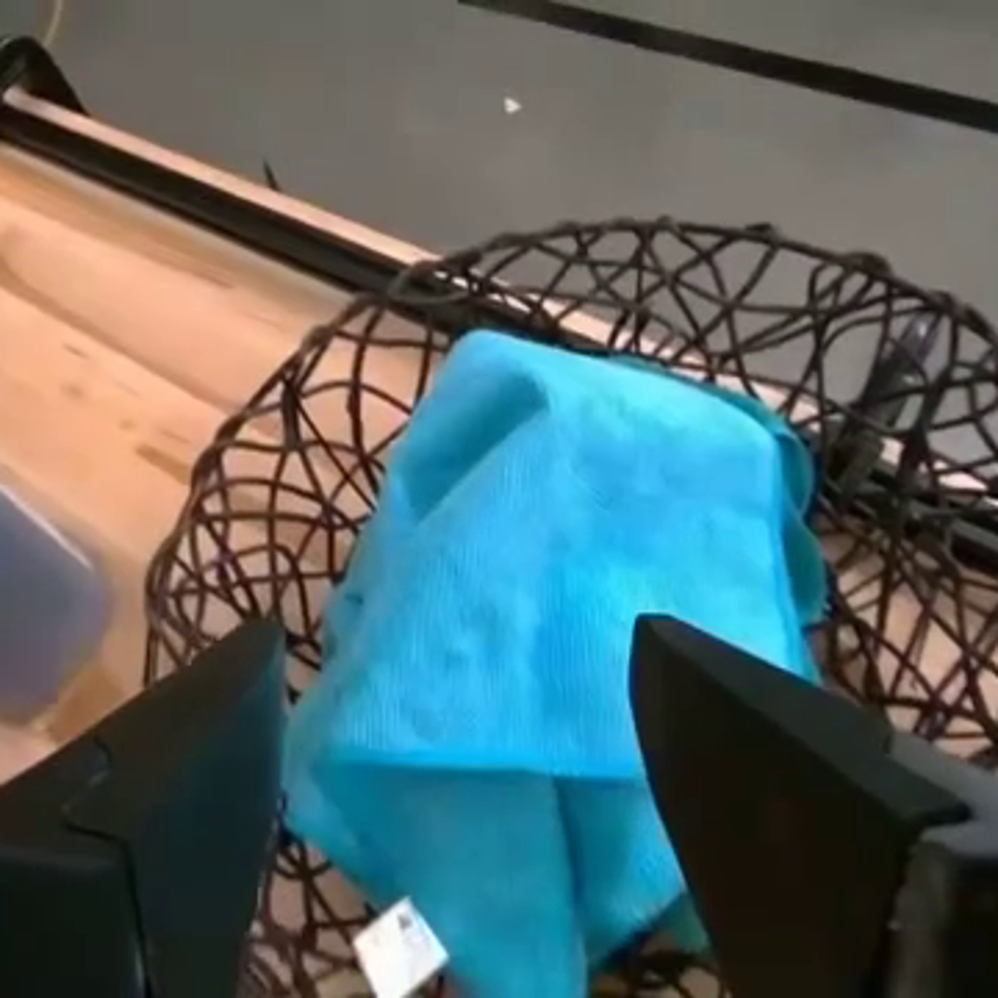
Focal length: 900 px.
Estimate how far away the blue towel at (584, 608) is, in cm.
29.2
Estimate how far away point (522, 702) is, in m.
0.26
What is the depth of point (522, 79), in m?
1.90
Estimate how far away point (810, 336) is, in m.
0.34
